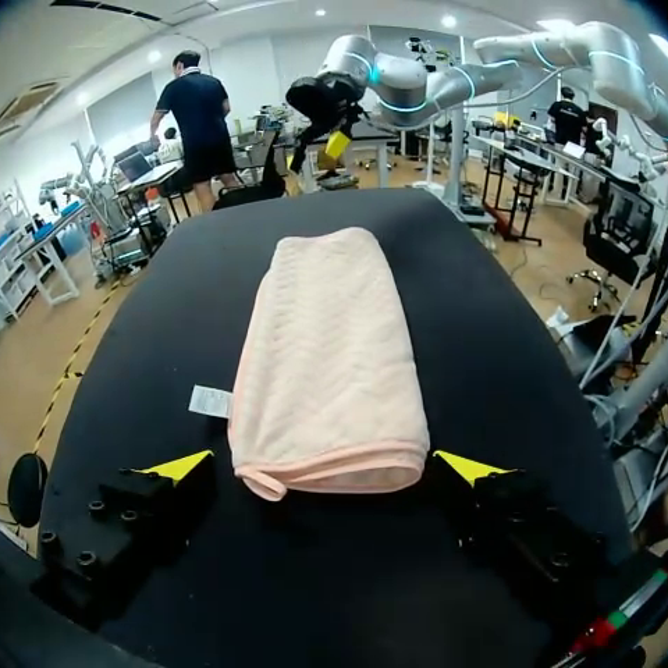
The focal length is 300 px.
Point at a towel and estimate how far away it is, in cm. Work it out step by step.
Location: (327, 361)
Opposite edges: (236, 380), (412, 353)
Size in the image = √((412 - 236)² + (380 - 353)²) = 178 px
True size ≈ 16.3 cm
Distance from the camera = focal length × true size / size in the image = 300 × 16.3 / 178 = 27.5 cm
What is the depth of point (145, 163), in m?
1.63
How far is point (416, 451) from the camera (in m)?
0.19
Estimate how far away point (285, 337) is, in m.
0.29
